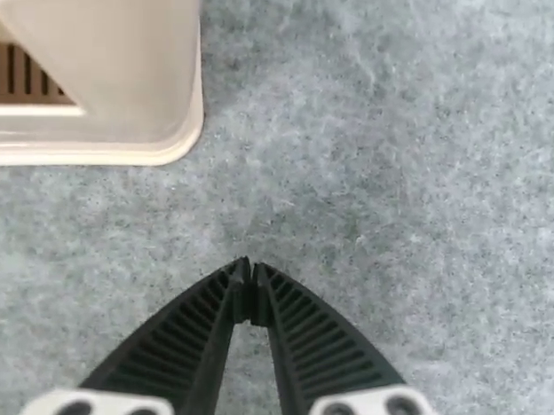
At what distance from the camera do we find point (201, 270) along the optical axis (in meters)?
0.14

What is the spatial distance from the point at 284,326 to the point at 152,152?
0.08m

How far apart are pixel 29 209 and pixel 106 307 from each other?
0.04m

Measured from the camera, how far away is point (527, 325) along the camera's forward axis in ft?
0.55

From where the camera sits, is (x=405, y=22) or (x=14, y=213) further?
(x=405, y=22)

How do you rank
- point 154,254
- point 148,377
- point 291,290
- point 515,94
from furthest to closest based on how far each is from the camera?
point 515,94
point 154,254
point 291,290
point 148,377

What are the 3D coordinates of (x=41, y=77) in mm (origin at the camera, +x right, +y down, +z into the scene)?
(-61, -34, 104)

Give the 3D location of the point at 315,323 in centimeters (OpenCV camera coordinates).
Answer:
(0.9, 2.9, 10.0)

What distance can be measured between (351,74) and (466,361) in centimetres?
12.1

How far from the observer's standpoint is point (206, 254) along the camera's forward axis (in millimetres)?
143

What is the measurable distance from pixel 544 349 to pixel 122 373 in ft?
0.55

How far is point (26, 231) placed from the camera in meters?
0.13

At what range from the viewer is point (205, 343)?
0.304 feet

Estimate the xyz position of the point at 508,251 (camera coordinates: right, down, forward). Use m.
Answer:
(0.094, 0.018, 0.168)

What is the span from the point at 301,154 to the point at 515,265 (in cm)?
10.0

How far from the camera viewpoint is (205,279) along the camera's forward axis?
11.5 centimetres

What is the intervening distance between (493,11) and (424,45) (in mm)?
36

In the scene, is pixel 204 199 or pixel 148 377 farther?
pixel 204 199

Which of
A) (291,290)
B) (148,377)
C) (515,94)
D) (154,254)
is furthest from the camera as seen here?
(515,94)

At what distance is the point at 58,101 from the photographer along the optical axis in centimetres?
10.4

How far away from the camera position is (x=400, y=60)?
0.16m

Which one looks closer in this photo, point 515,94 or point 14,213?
point 14,213

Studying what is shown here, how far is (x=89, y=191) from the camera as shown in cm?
13.7
